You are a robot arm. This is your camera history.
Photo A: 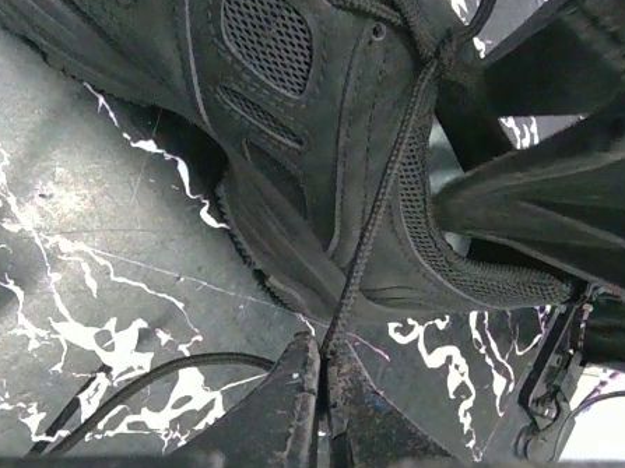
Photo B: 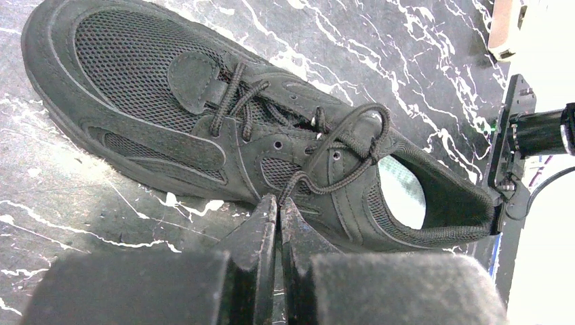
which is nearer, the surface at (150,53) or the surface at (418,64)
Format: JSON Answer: {"answer": "surface at (150,53)"}
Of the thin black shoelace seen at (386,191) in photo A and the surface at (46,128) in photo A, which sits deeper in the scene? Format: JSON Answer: {"answer": "surface at (46,128) in photo A"}
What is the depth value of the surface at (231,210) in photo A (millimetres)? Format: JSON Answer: {"answer_mm": 225}
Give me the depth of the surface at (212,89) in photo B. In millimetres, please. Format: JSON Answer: {"answer_mm": 139}
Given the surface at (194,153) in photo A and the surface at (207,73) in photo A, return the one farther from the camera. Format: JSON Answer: {"answer": "surface at (194,153) in photo A"}
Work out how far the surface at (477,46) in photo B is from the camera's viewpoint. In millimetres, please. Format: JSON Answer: {"answer_mm": 405}
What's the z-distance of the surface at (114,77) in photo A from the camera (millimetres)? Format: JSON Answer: {"answer_mm": 181}
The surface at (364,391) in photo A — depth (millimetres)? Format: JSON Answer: {"answer_mm": 100}
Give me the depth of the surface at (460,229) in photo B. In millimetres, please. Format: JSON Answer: {"answer_mm": 177}
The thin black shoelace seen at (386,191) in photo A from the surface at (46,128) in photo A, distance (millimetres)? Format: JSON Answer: {"answer_mm": 106}
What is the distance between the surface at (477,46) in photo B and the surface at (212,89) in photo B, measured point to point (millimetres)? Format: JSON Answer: {"answer_mm": 426}
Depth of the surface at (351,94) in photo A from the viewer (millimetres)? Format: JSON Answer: {"answer_mm": 155}
